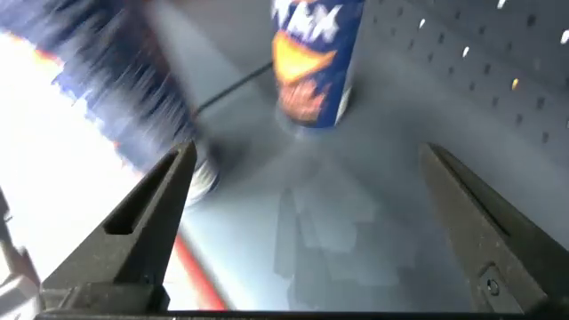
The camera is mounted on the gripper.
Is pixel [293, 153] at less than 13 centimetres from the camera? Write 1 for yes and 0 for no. 0
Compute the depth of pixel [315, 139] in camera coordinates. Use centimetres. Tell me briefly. The distance between the lens and pixel [315, 139] is 26.9 centimetres.
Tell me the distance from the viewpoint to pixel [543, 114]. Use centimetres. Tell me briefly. Pixel [543, 114] is at a depth of 25.1 centimetres.
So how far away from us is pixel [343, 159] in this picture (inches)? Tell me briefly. The distance from the camera to pixel [343, 159] is 10.2 inches.
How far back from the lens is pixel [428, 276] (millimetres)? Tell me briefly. Pixel [428, 276] has a depth from the camera of 216 millimetres.
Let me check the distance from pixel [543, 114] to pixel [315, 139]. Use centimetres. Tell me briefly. The actual distance between pixel [543, 114] and pixel [315, 139] is close to 19.5 centimetres.
